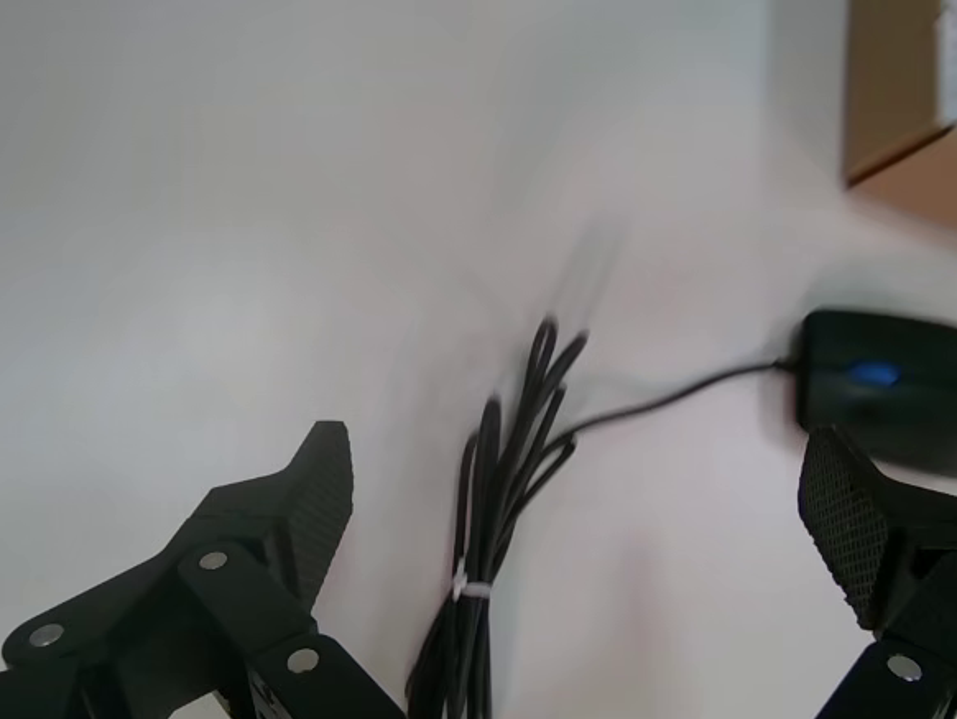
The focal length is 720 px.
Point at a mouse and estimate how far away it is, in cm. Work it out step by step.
Position in the image: (903, 379)
Endpoints: (898, 465), (927, 321)
Span in the image = √((927 − 898)² + (465 − 321)²) = 147 px
True span ≈ 5.0 cm
Distance from the camera = focal length × true span / span in the image = 720 × 5.0 / 147 = 24.5 cm
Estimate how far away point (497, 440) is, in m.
0.217
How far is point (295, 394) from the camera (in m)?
0.213
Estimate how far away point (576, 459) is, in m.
0.232
